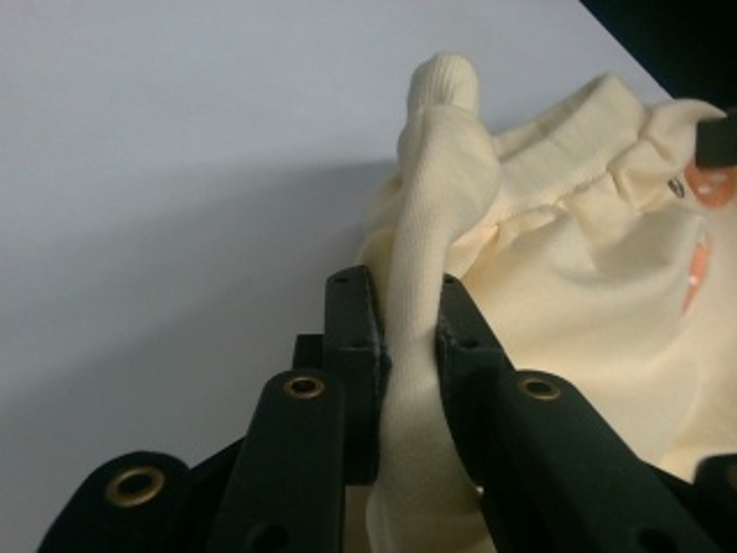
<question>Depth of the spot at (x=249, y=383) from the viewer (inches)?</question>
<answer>6.0 inches or so.</answer>
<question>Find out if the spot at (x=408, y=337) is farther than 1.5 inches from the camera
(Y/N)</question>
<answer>Y.</answer>
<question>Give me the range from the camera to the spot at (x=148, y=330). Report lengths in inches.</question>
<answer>5.8 inches.</answer>
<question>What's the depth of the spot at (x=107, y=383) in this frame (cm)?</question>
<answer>13.4 centimetres from the camera.</answer>
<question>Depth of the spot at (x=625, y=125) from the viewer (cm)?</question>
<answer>24.0 centimetres, roughly.</answer>
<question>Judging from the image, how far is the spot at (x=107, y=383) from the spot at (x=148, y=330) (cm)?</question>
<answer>I'd say 1.9 centimetres.</answer>
